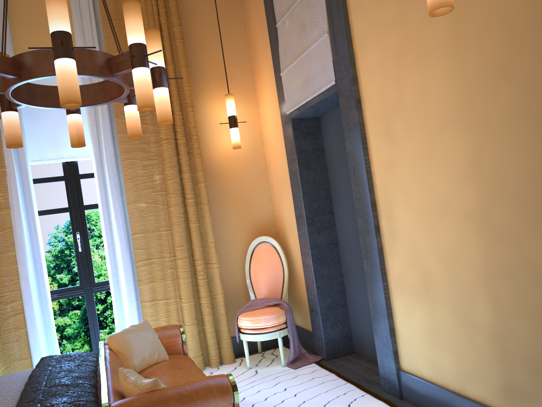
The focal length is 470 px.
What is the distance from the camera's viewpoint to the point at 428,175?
2.63 metres

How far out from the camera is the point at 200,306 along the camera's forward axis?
442 cm

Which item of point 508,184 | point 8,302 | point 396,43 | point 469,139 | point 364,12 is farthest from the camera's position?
point 8,302

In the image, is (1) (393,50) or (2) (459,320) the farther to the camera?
(1) (393,50)

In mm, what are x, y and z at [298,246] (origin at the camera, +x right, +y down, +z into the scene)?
(259, 312, 4466)

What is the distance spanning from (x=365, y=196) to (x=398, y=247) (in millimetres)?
425

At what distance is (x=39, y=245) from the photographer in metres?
4.04

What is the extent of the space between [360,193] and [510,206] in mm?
1199

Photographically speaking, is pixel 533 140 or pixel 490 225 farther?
pixel 490 225

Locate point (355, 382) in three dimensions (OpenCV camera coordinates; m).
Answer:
(0.64, 1.27, 3.52)

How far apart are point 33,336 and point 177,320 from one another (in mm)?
1198

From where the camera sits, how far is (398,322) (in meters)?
3.11

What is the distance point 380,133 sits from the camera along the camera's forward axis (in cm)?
300

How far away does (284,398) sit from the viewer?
11.2 feet

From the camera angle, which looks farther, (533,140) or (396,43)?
(396,43)

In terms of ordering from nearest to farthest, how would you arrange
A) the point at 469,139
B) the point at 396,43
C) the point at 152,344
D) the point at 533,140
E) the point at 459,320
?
the point at 533,140 < the point at 469,139 < the point at 459,320 < the point at 396,43 < the point at 152,344

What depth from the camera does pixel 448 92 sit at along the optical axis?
2.41 meters

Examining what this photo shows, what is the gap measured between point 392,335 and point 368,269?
0.47 metres

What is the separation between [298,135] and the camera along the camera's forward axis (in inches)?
164

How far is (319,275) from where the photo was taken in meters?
4.16

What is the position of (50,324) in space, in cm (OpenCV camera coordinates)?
(-190, 95, 403)

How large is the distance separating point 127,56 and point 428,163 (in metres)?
1.69

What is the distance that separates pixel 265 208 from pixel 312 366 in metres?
1.67
